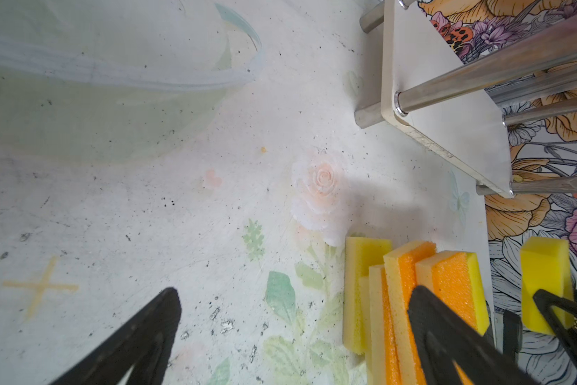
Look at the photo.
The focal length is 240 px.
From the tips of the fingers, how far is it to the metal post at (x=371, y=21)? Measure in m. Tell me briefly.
I estimate 0.402 meters.

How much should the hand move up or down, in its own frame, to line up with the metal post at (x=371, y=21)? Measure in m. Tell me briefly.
Go 0.115 meters up.

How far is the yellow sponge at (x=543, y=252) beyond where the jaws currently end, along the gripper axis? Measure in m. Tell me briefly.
0.116 meters from the fingertips.

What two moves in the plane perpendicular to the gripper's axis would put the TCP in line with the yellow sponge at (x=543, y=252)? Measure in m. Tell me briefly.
It's 0.252 meters to the right and 0.093 meters down.

